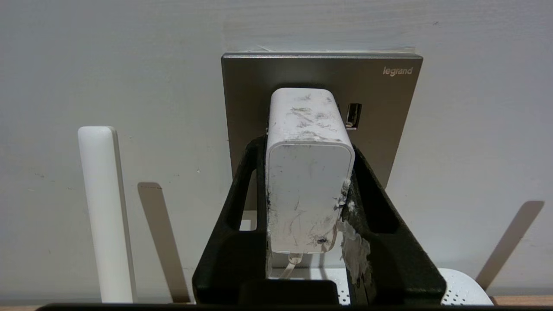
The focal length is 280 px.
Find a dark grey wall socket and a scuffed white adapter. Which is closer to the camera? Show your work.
Dark grey wall socket: at (389, 99), depth ≈ 13.5 cm
Scuffed white adapter: at (309, 172), depth ≈ 10.1 cm
Comparison: 10.1 < 13.5
Answer: scuffed white adapter
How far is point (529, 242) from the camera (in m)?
0.206
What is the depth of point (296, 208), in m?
0.110
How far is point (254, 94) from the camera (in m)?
0.132
